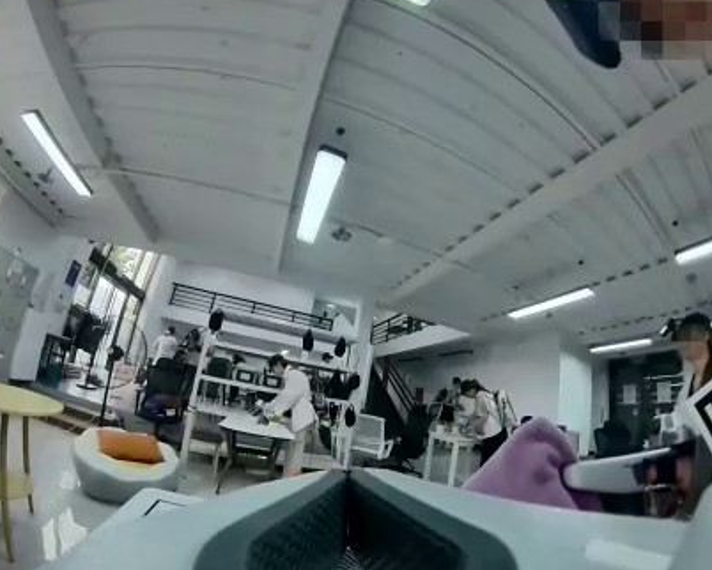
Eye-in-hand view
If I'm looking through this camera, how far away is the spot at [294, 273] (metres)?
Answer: about 4.16 meters
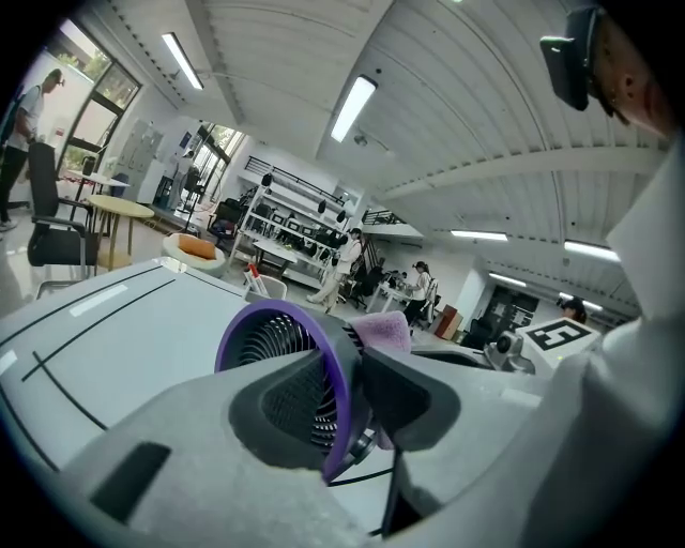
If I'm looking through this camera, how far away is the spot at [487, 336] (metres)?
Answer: about 2.50 meters
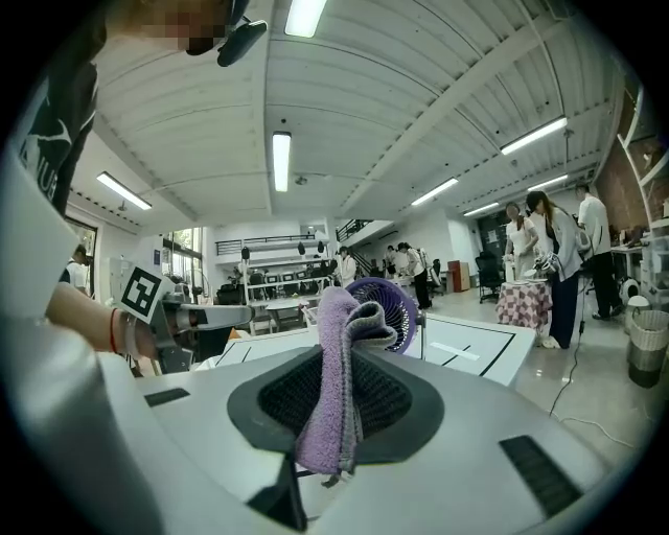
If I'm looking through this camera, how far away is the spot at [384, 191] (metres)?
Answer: about 3.56 meters
